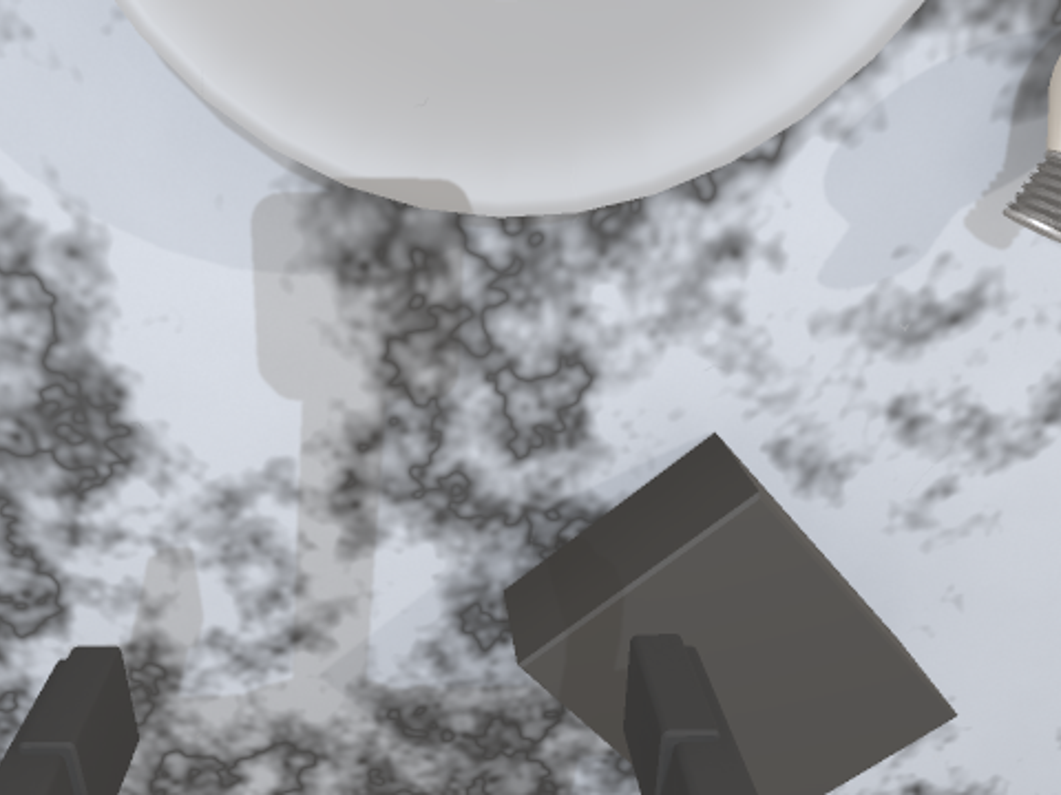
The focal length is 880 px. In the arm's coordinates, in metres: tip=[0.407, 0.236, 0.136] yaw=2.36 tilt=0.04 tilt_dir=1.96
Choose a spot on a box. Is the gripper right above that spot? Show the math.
Box: pixel (743, 619)
Spot straight below the gripper: (381, 482)
Gap right in the picture ≈ 0.071 m
Gap up in the picture ≈ -0.020 m
Picture right, in the arm's axes = (cos(yaw), sin(yaw)) = (cos(2.36), sin(2.36)) = (-0.710, 0.704)
Picture up, in the arm's axes = (-sin(yaw), cos(yaw)) = (-0.704, -0.710)
Move = gap right * picture right + gap up * picture up = 0.071 * (-0.710, 0.704) + (-0.020) * (-0.704, -0.710) = (-0.036, 0.064) m
New position = tip + move = (0.407, 0.236) + (-0.036, 0.064) = (0.371, 0.300) m
Distance to move = sqrt((-0.036)^2 + 0.064^2) = 0.073 m
Lined up (within 0.02 m)? 0.073 >= 0.02, so no
